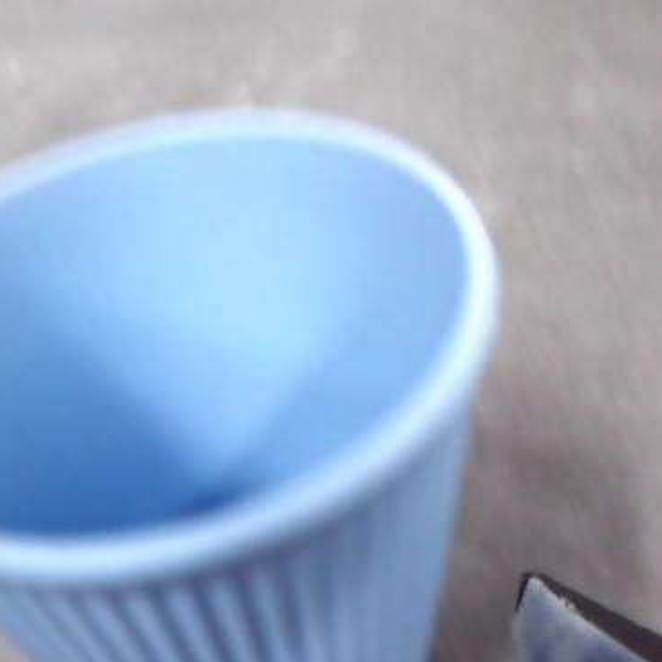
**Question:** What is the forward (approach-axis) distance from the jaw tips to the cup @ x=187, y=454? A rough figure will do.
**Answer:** For the fingertips to be even with the cup @ x=187, y=454, the arm must advance 4 centimeters.

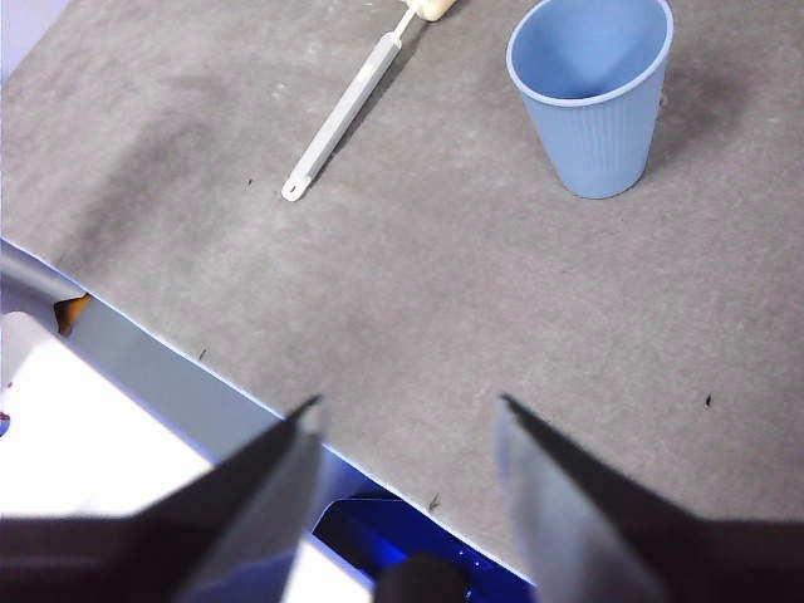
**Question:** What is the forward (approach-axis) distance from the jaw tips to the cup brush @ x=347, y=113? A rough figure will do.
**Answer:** For the fingertips to be even with the cup brush @ x=347, y=113, the arm must advance 39 centimeters.

